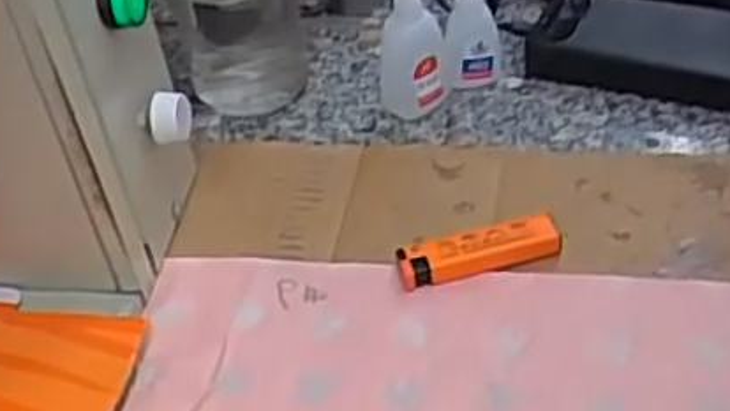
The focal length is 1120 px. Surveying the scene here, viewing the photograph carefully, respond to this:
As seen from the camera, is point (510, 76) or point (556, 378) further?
point (510, 76)

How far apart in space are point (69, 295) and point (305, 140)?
6.86 inches

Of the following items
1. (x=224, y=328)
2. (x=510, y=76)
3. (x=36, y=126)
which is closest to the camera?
(x=36, y=126)

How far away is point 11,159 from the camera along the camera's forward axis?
51.4 centimetres

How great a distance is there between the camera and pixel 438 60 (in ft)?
2.14

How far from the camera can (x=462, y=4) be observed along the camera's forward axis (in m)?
0.65

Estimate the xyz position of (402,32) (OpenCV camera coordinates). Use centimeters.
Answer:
(2.2, -9.9, 64.1)

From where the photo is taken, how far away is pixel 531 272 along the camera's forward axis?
0.55 m

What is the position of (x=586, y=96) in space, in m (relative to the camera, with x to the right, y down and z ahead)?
(0.130, -0.064, 0.654)

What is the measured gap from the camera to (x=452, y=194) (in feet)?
1.96

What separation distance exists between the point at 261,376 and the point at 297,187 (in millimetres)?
142

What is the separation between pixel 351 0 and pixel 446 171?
196mm

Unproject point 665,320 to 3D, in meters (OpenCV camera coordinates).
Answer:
(0.137, 0.052, 0.510)

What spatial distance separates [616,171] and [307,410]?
0.21m

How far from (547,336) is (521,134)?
0.514 ft

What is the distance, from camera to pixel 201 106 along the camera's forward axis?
70.3 centimetres

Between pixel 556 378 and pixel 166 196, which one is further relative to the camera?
pixel 166 196

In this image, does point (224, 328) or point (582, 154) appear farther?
point (582, 154)

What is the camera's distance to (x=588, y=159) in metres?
0.60

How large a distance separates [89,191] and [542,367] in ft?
0.72

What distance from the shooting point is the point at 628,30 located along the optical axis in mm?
654

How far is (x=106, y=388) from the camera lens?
0.51 meters

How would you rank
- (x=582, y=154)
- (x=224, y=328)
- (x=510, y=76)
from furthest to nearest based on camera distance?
(x=510, y=76) → (x=582, y=154) → (x=224, y=328)
